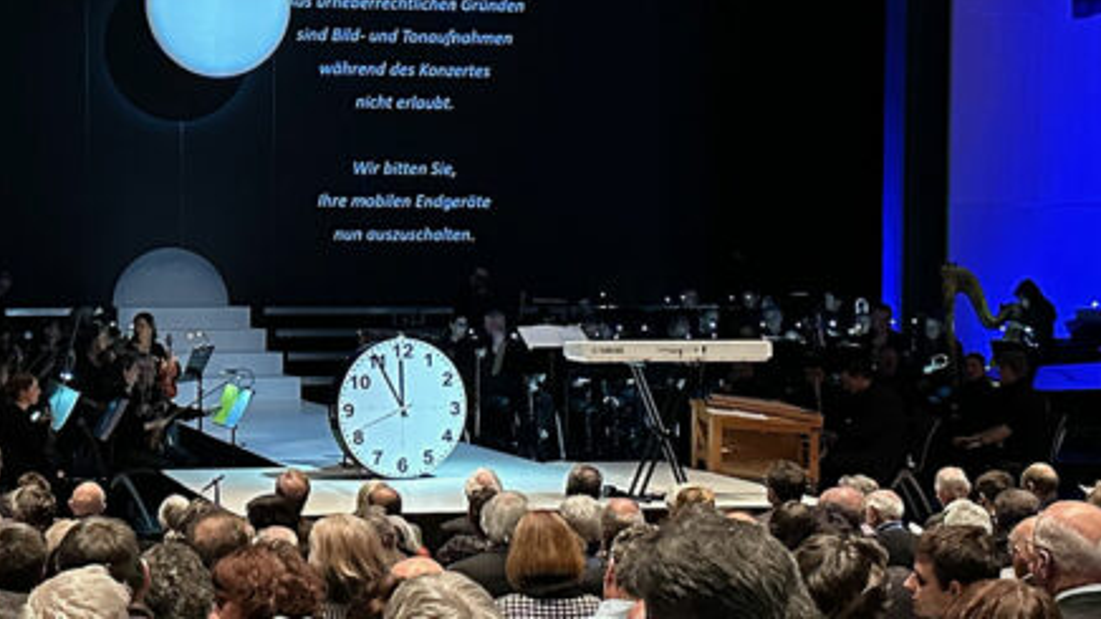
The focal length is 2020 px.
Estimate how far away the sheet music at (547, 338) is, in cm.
1107.0
